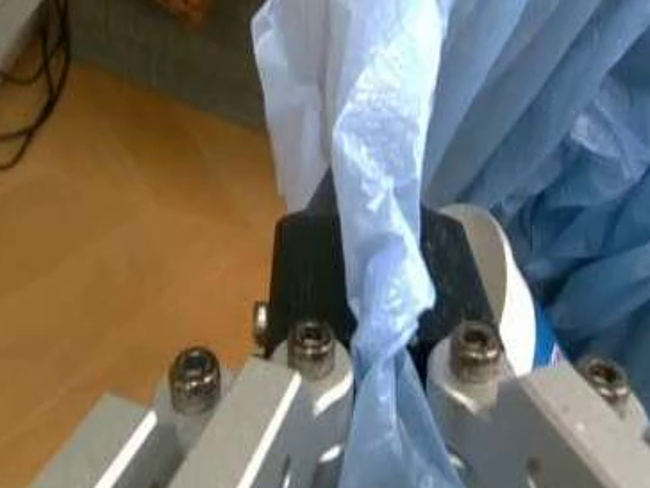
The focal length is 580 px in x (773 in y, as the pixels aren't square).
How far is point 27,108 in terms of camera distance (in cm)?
97.5

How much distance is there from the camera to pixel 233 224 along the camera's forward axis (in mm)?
1043

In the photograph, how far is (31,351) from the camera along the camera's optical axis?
2.700 ft

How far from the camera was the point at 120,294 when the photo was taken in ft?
2.977

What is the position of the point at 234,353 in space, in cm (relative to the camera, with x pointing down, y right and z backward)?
(13.1, -14.5, -93.8)

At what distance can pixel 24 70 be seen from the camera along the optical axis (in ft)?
3.280

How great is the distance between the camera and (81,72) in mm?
1050

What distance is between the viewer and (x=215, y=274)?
986mm

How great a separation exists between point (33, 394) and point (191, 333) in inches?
9.26

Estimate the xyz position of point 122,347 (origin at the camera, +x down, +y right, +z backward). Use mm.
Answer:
(117, -306, -874)

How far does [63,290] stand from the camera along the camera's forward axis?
0.875 metres

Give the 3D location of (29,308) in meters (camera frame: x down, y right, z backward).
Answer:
(0.071, -0.436, -0.846)

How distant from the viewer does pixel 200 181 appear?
41.55 inches

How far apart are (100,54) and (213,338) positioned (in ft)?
1.508
